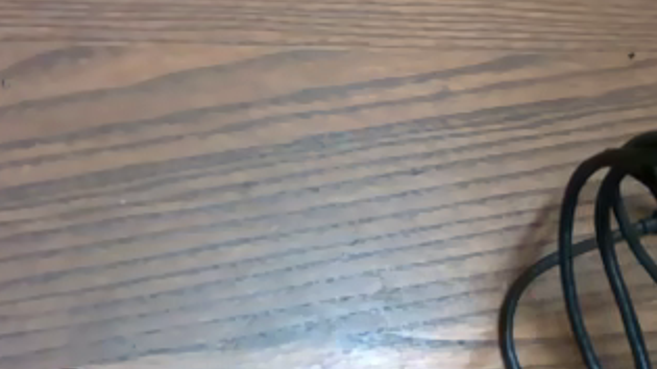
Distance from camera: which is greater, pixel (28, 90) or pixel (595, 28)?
pixel (595, 28)
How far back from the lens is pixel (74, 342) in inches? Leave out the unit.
9.0
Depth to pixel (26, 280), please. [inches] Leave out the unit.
9.2
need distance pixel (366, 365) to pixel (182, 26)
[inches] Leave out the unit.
6.0
